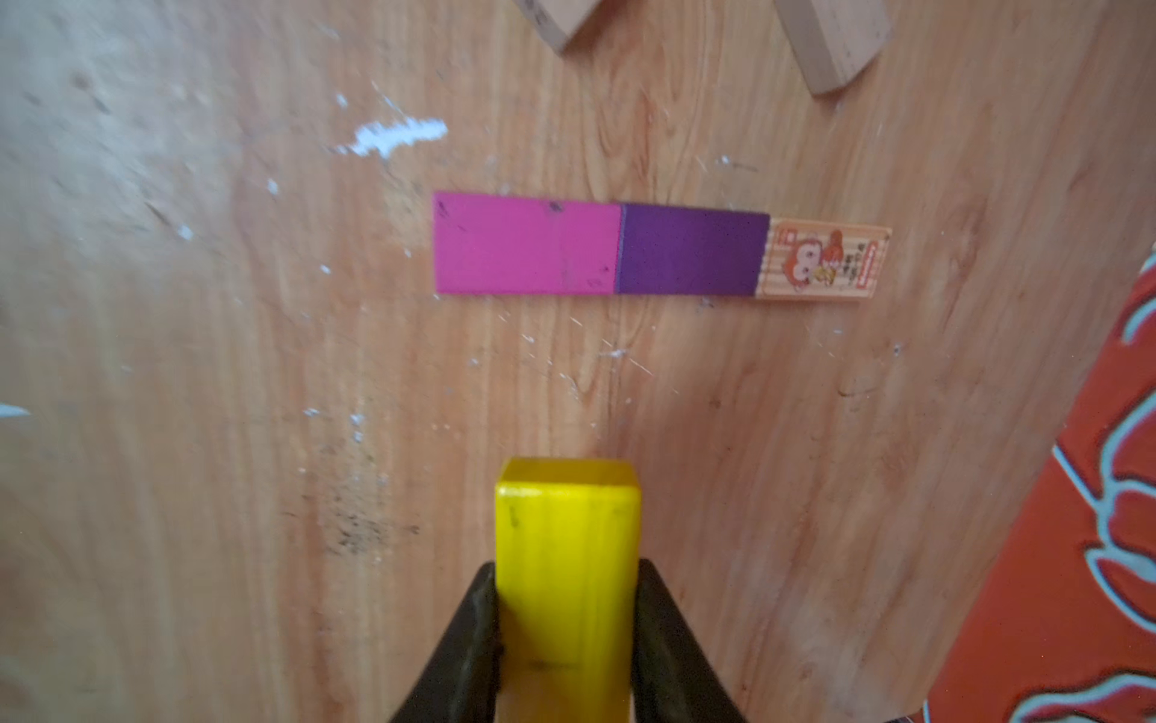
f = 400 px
After turning the printed photo 360 degrees, which side of the magenta block at pixel (507, 244) is the purple block at pixel (688, 249) on, right or left? Answer: right
With view-space z negative in front of the camera, would the purple block at pixel (688, 249) or the yellow block at pixel (568, 510) have a z of greater magnitude? Answer the purple block at pixel (688, 249) or the yellow block at pixel (568, 510). Answer: the purple block
If the purple block at pixel (688, 249) slid into the magenta block at pixel (507, 244), which way would the magenta block at pixel (507, 244) get knocked from the camera's view, left or right? Answer: left
